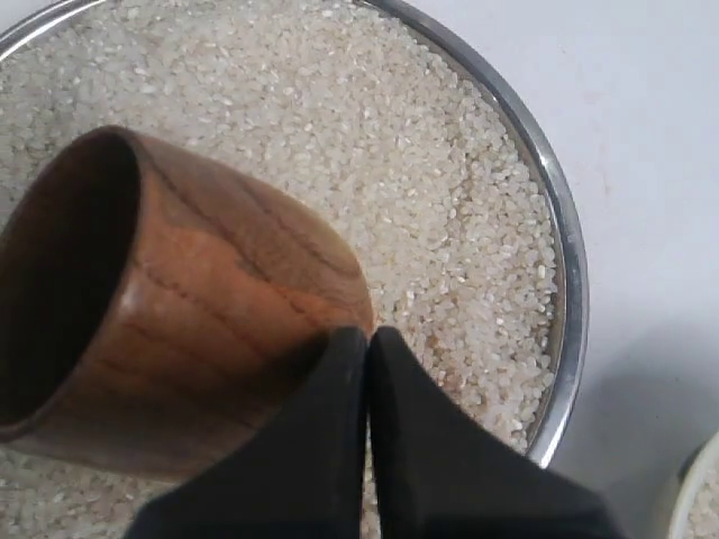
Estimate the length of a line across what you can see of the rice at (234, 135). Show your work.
Real span ≈ 20.1 cm
Edge pixels: (32, 45), (554, 279)
Span in pixels = √((554 - 32)² + (279 - 45)²) = 572 px
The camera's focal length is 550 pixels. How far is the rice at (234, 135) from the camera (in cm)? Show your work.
Depth = focal length · real span / span in pixels = 550 · 20.1 / 572 = 19.3 cm
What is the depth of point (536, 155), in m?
0.204
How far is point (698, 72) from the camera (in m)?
0.261
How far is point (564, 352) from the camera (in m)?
0.182
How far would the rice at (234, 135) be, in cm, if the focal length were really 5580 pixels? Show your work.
Depth = focal length · real span / span in pixels = 5580 · 20.1 / 572 = 196.1 cm
